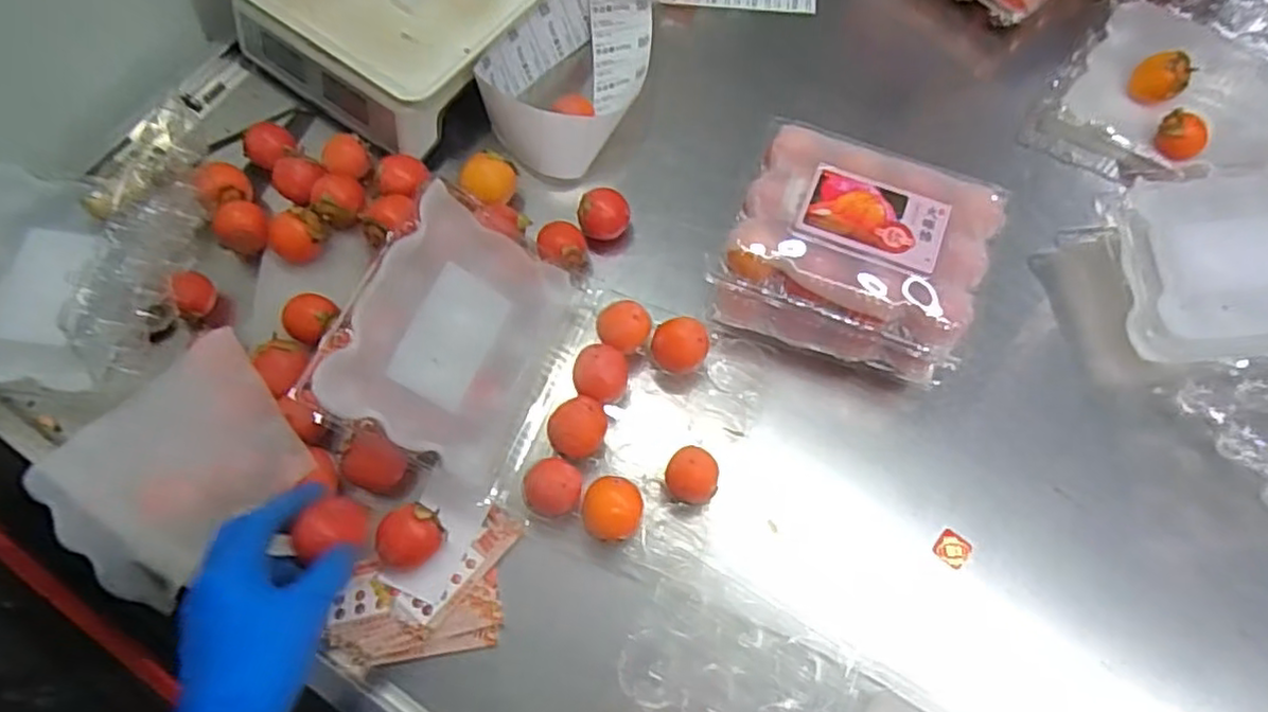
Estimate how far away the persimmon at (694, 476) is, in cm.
52.2
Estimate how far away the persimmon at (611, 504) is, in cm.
51.1
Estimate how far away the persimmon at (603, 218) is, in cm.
63.0
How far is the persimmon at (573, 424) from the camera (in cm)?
53.4
